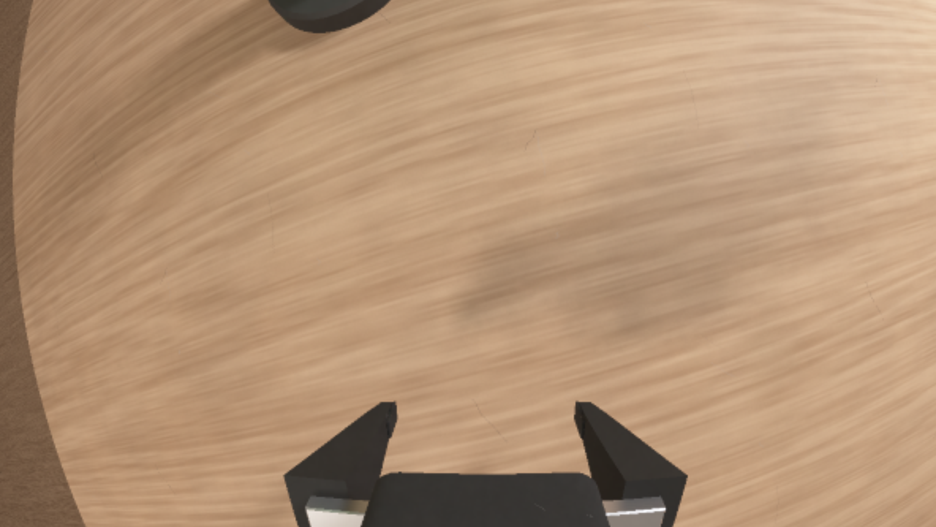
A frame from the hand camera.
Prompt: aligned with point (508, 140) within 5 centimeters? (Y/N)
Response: N

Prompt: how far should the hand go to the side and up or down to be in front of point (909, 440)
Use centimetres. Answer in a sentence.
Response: Move the gripper 28.8 centimeters right and 4.9 centimeters down.

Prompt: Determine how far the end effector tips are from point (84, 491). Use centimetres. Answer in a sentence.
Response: The gap is 38.2 centimeters.

